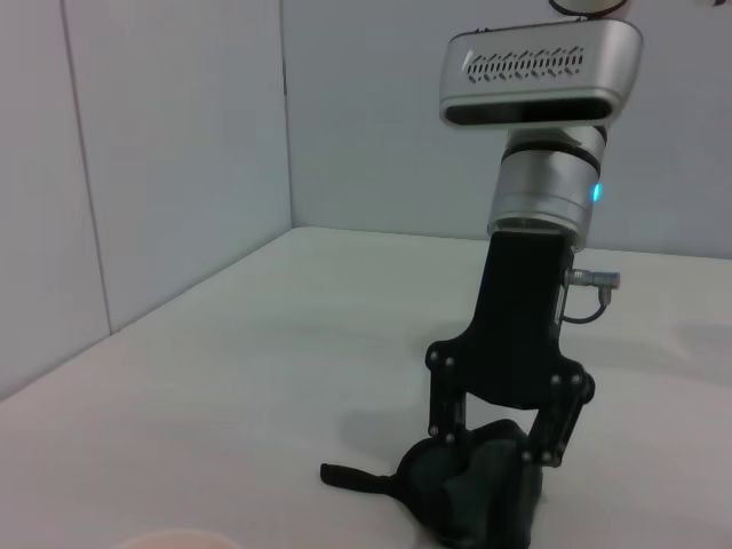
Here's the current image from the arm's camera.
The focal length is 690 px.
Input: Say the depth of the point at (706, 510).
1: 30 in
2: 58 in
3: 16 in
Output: 3
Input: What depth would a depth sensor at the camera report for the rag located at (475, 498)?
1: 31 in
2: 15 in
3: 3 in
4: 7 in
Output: 2
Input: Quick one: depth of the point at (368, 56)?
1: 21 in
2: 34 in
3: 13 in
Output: 2
